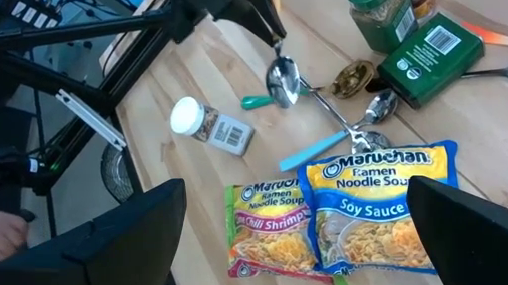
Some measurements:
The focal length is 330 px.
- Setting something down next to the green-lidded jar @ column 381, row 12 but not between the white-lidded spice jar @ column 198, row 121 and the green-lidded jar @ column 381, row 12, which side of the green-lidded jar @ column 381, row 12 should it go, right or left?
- Right
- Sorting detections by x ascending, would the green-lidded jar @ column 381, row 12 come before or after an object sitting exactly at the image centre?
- After
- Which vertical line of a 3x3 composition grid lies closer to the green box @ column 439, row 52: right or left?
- Right
